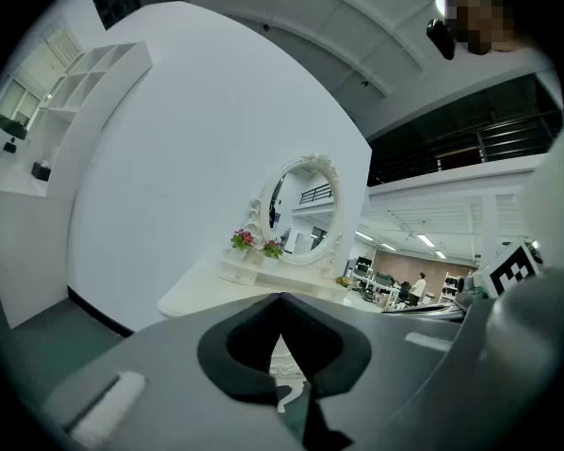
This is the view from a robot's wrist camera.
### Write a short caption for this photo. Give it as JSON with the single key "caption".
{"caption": "A wide-angle gripper view of a white vanity in a large room"}

### Say the depth of the spot at (x=188, y=254). A rough figure will do. Say it as you would aloud.
Sixty-five centimetres.

### Camera distance of the table located at (x=217, y=289)? A rough figure will do. Say it as you would aloud.
Forty-nine centimetres.

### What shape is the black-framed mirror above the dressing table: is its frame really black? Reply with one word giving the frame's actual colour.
White

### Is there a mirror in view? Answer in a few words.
Yes, there is one.

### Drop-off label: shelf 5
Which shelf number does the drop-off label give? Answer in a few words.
Shelf 5

